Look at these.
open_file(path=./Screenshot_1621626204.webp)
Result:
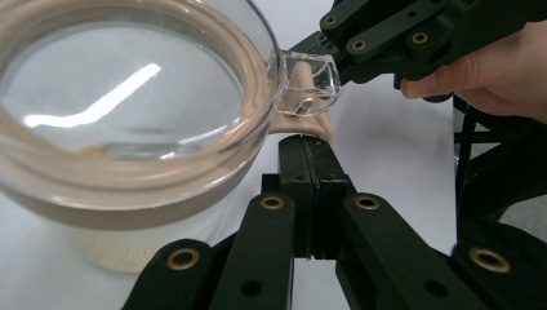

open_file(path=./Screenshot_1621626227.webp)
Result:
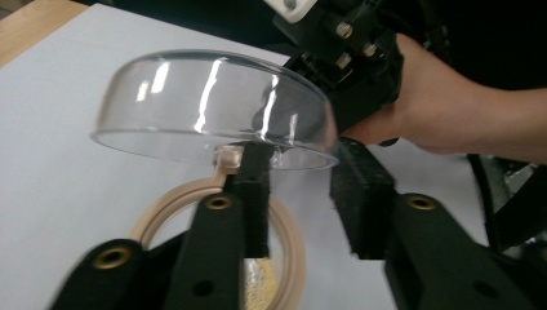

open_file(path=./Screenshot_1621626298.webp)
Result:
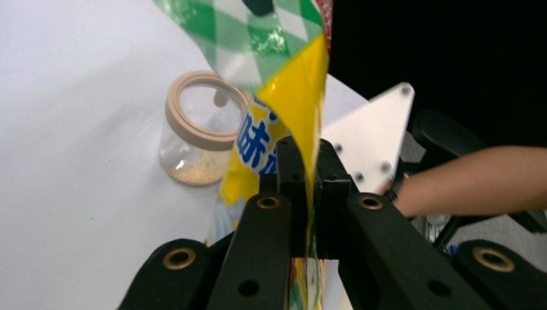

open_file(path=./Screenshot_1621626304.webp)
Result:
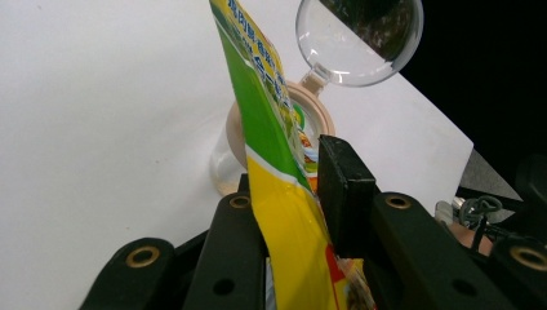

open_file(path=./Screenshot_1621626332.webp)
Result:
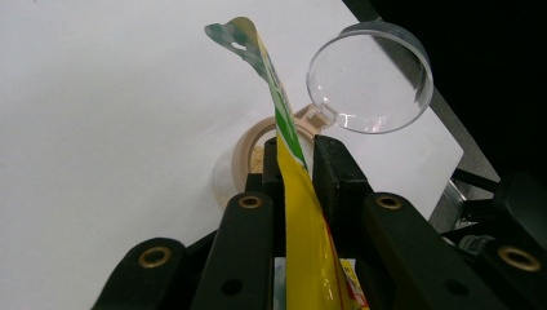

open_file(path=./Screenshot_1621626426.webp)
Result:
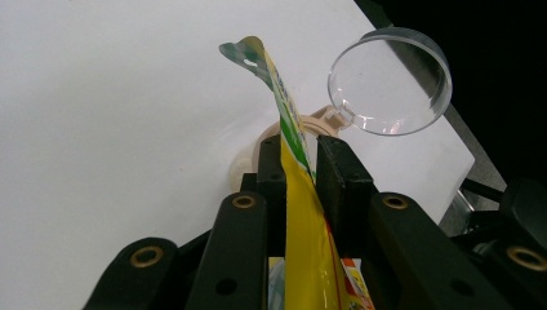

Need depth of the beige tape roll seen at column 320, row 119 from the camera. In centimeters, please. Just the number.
23.7
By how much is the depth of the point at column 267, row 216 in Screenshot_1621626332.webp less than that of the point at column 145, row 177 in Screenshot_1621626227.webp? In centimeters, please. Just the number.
16.8
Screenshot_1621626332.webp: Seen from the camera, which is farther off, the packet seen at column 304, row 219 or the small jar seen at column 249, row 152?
small jar
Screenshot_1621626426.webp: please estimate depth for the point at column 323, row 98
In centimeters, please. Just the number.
35.1
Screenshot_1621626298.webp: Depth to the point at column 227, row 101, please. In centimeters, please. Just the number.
27.9
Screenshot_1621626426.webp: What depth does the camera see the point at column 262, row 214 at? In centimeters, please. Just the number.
7.1
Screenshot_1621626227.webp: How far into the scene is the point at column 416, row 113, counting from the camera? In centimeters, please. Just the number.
17.7
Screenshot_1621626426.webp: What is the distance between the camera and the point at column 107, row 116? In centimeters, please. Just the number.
25.2
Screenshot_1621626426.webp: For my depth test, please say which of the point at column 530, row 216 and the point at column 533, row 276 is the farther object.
point at column 530, row 216
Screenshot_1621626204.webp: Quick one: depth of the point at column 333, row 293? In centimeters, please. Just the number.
15.8
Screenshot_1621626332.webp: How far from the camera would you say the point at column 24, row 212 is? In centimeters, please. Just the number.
21.3
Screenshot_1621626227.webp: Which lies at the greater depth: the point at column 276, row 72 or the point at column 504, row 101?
point at column 504, row 101
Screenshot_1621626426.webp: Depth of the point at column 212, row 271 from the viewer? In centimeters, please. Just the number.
5.3
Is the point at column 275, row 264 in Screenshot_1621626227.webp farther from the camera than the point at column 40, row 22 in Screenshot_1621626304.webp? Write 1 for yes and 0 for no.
0
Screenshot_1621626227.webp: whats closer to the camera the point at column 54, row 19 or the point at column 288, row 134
point at column 288, row 134
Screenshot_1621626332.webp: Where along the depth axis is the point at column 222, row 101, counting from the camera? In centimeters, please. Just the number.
29.7
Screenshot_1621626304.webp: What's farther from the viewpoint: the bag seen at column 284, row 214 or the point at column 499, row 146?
point at column 499, row 146
